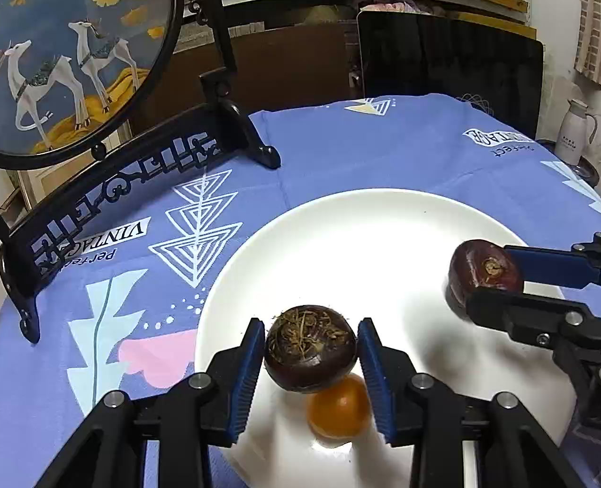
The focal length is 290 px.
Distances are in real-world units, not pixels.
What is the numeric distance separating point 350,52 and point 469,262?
1054 mm

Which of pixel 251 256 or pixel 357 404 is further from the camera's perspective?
pixel 251 256

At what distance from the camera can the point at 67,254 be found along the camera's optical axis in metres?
0.297

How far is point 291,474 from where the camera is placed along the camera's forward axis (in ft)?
0.378

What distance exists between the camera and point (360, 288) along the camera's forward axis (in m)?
0.209

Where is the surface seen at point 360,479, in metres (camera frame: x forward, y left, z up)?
(0.116, -0.031, -0.126)

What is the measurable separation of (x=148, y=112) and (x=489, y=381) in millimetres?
1166

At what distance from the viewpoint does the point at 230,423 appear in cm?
6.4

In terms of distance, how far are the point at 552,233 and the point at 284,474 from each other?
319mm

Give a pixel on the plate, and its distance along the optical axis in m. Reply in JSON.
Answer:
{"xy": [361, 227], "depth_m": 0.241}

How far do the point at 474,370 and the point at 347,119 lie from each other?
413 millimetres

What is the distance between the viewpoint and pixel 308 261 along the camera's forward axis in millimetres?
227

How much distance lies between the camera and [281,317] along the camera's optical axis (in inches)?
4.79

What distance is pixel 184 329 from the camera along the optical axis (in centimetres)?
20.9

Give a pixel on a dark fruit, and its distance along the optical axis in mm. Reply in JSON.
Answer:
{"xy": [310, 348], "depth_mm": 105}

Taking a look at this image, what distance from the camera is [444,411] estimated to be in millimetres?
60

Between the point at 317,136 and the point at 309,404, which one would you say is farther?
the point at 317,136

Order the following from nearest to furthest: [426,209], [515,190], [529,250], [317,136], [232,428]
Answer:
[232,428]
[529,250]
[426,209]
[515,190]
[317,136]

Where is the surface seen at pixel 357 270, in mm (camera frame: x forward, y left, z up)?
(221, -44, -20)
